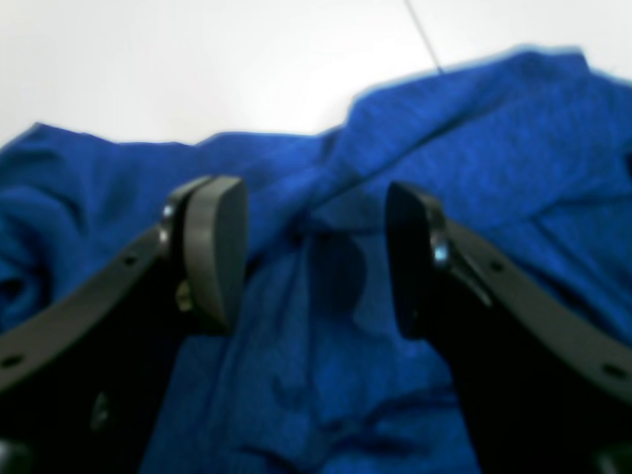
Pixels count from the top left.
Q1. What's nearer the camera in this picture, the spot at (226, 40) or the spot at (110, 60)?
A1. spot at (226, 40)

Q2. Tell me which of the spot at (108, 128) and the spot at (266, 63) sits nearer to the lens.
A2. spot at (266, 63)

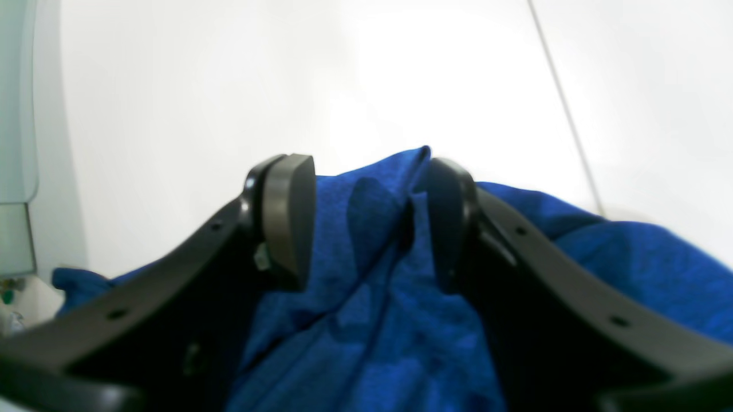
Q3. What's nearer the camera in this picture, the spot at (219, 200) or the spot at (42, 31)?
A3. spot at (219, 200)

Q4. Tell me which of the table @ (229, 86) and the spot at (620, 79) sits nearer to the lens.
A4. spot at (620, 79)

